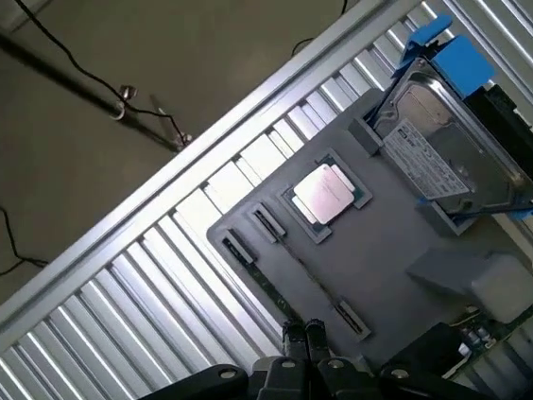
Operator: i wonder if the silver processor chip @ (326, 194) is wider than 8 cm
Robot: no
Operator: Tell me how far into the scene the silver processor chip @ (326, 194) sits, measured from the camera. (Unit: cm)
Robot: about 31.9 cm
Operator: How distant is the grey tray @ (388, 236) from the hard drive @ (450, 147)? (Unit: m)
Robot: about 0.125 m
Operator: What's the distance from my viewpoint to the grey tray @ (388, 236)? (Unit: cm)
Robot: about 32.8 cm
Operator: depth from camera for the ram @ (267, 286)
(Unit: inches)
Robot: about 12.7 in
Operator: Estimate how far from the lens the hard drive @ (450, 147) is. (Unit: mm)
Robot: about 215 mm
